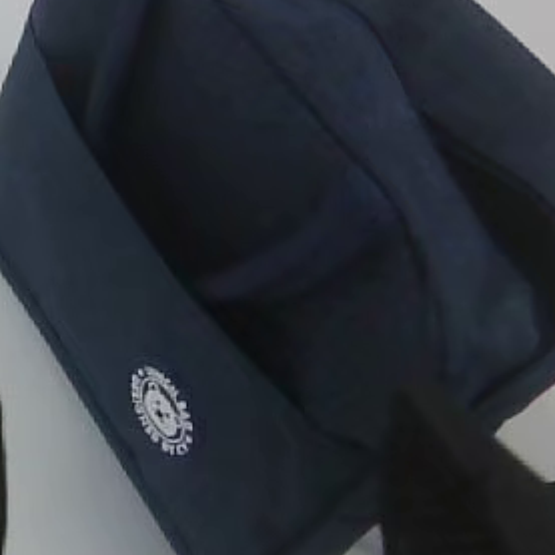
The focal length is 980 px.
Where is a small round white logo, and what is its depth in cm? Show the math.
Pixel: (157, 399)
Opposite edges: (140, 368), (183, 454)
Span in the image = sqrt((183 - 140)^2 + (454 - 368)^2) = 96 px
Actual span: about 3.4 cm
Distance from the camera = focal length * actual span / span in the image = 980 * 3.4 / 96 = 34.7 cm
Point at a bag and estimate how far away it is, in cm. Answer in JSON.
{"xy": [281, 185], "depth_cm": 27.7}
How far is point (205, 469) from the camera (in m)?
0.342
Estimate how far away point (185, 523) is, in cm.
36.8
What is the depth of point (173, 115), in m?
0.305
